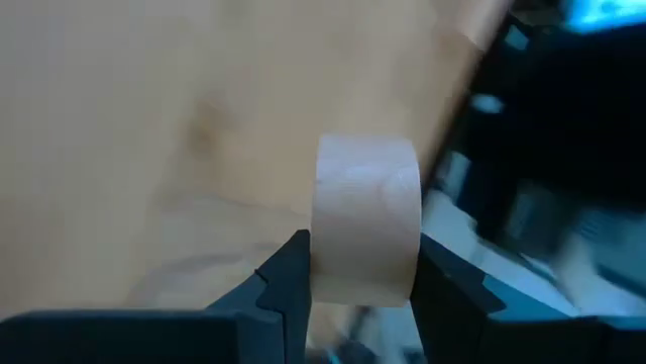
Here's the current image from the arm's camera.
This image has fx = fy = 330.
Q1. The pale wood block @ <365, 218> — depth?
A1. 91 millimetres

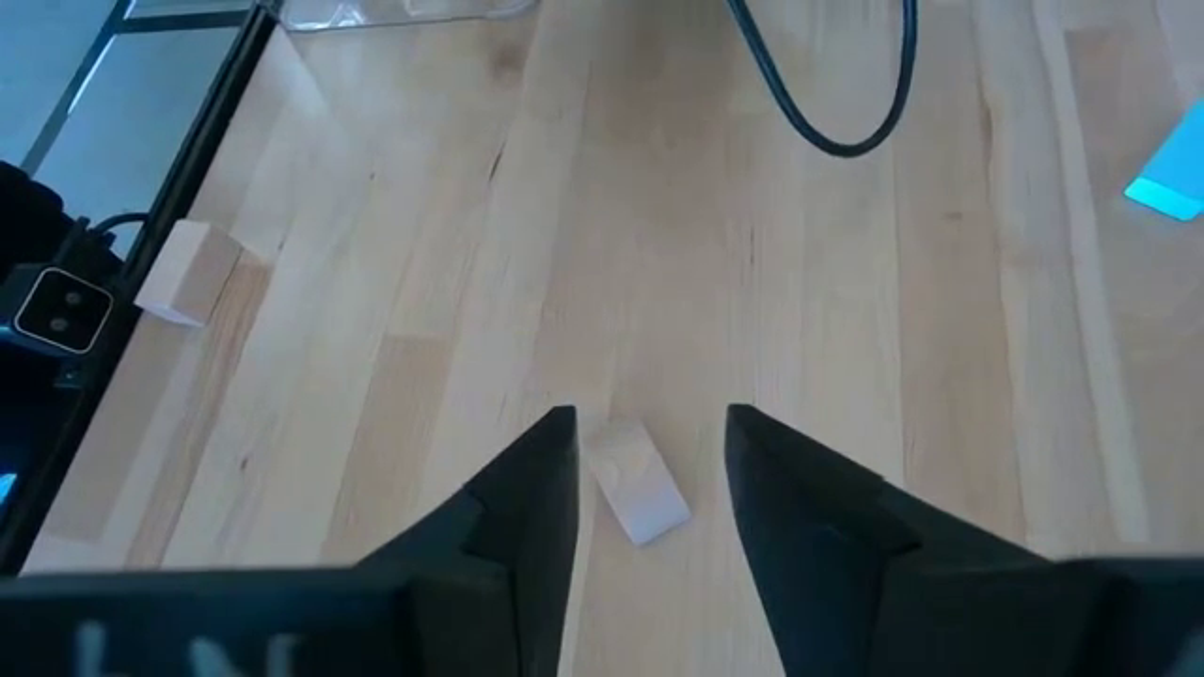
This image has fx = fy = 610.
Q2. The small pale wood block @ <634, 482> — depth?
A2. 277 millimetres

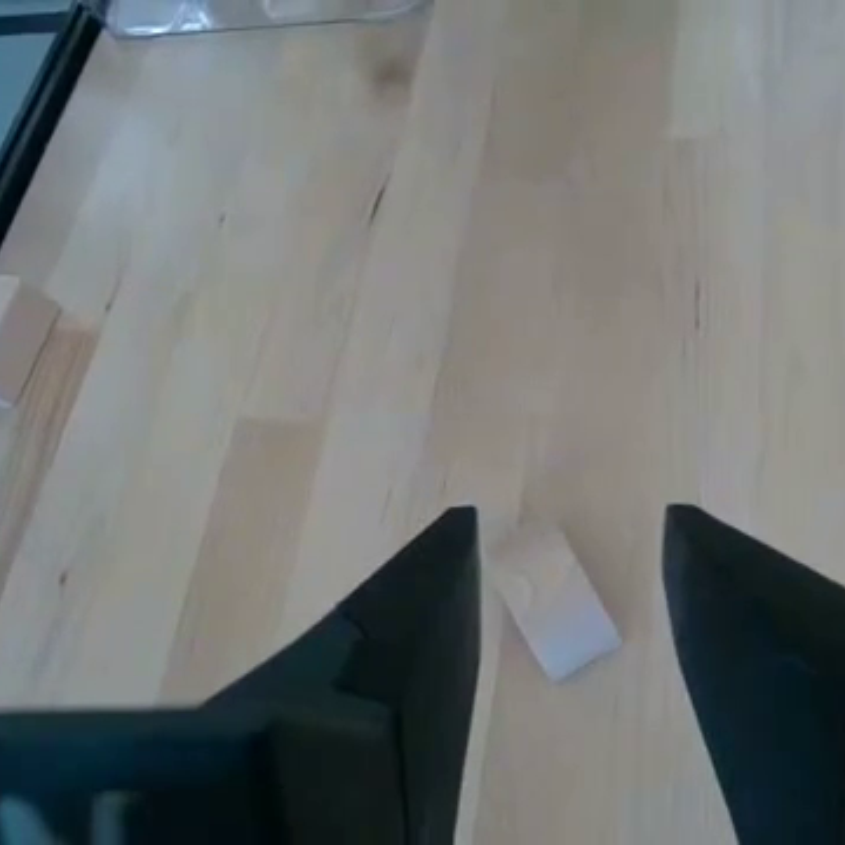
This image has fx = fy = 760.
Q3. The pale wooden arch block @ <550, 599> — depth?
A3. 277 millimetres

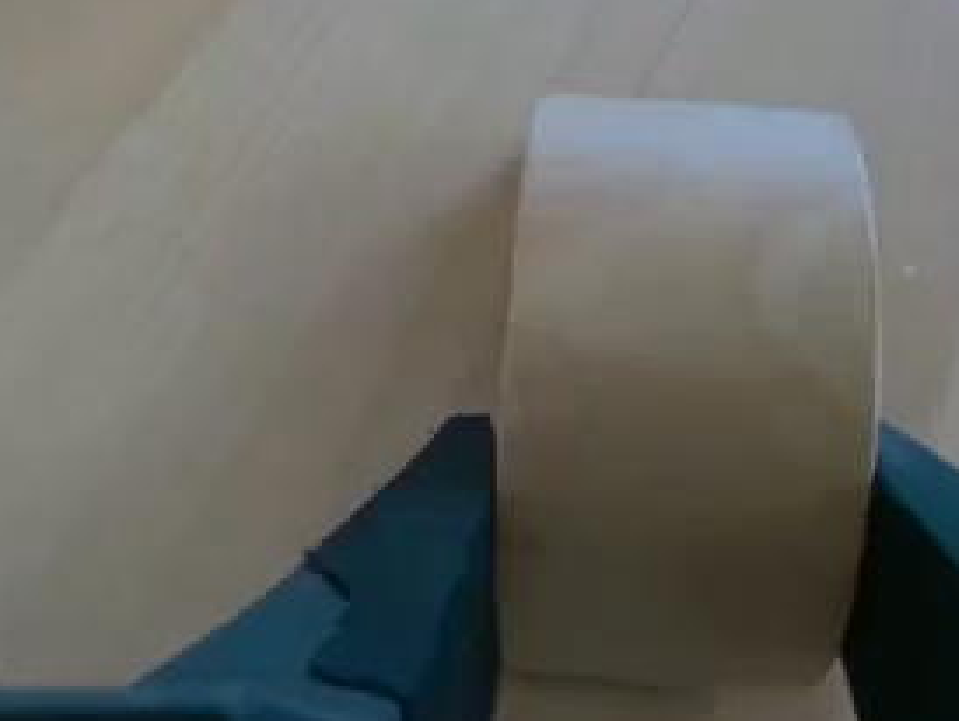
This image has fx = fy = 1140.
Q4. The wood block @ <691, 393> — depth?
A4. 90 millimetres

